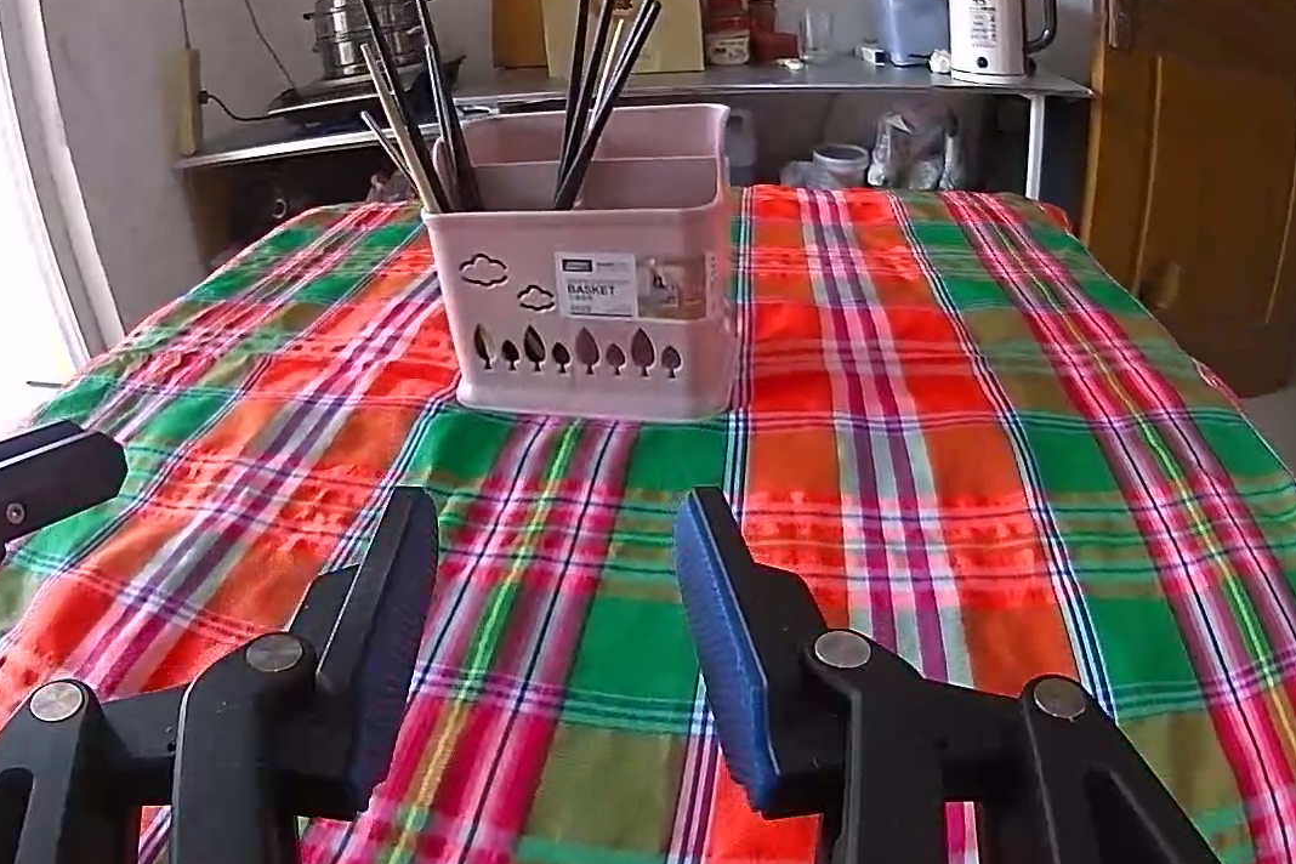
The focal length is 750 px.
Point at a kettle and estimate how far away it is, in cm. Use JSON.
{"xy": [990, 41], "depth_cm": 104.8}
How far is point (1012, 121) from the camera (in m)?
1.316
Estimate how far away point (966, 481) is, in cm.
28.5
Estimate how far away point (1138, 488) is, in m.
0.253
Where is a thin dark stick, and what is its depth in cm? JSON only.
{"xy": [458, 162], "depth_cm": 38.8}
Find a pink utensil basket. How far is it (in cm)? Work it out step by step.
Position in the image: (592, 310)
Edges: (438, 272), (731, 260)
Size in pixels = sqrt((731 - 438)^2 + (272 - 260)^2) = 293 px
True size ≈ 14.5 cm
Depth = focal length * true size / size in pixels = 750 * 14.5 / 293 = 37.1 cm
